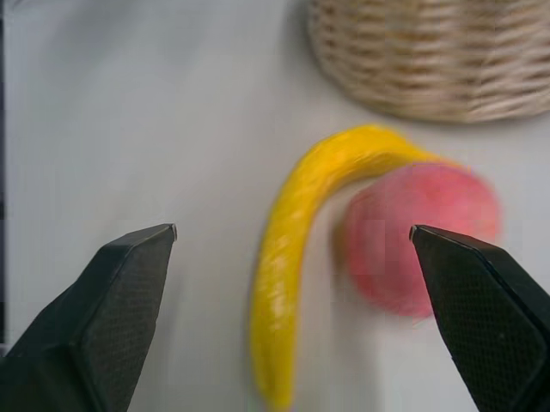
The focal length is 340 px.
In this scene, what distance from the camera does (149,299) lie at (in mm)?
81

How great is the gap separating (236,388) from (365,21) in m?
0.194

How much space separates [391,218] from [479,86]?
0.117 metres

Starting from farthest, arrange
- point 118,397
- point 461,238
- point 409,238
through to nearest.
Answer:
point 409,238
point 461,238
point 118,397

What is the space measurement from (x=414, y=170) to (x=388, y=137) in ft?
0.170

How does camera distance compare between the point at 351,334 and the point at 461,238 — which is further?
the point at 351,334

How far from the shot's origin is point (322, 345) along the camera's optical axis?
14.5 centimetres

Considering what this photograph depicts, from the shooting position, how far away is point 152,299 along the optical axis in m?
0.083

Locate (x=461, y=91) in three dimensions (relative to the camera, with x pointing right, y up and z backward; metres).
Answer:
(0.108, 0.065, -0.190)

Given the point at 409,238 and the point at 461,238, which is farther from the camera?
the point at 409,238

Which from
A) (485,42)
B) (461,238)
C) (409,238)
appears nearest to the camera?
(461,238)

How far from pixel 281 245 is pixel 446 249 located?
2.65 inches

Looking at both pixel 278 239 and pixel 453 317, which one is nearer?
pixel 453 317

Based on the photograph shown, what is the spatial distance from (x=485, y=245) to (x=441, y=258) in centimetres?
1.2

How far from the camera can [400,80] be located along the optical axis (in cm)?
19.7

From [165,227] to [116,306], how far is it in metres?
0.039

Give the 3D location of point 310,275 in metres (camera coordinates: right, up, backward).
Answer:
(0.019, -0.033, -0.161)

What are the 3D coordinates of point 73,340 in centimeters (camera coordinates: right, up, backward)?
(-3.1, -2.2, -5.4)

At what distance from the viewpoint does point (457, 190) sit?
123mm

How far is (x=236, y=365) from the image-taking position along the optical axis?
143 mm

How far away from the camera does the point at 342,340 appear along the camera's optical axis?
14.5 centimetres

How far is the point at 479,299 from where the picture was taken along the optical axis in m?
0.070

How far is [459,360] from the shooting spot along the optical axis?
0.249 ft
